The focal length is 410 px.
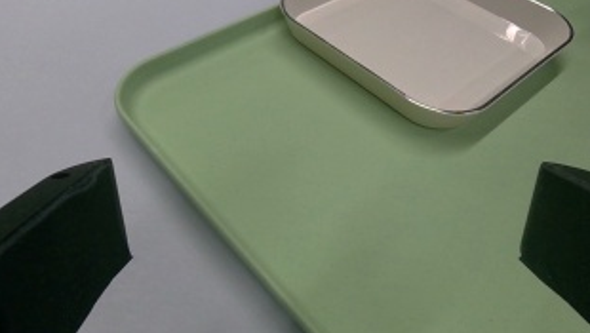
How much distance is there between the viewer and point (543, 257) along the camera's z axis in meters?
0.089

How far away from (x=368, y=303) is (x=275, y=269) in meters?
0.041

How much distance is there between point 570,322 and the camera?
0.538 ft

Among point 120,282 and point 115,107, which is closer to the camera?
point 120,282

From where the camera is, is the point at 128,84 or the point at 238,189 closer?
the point at 238,189

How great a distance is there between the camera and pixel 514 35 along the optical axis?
0.295m

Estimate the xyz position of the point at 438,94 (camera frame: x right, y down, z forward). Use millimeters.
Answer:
(86, -43, 249)

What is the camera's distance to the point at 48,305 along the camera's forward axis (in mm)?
68

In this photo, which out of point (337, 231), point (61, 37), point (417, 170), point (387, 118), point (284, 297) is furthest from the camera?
point (61, 37)

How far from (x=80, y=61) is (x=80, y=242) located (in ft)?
0.709

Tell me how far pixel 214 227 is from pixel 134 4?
0.205m

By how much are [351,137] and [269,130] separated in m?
0.044

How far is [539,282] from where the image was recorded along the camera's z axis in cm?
17.4

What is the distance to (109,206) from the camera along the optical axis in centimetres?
8.6

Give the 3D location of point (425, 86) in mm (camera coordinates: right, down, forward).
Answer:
(79, -48, 254)

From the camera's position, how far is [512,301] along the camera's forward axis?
168 millimetres

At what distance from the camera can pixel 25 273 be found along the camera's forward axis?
6.3 cm
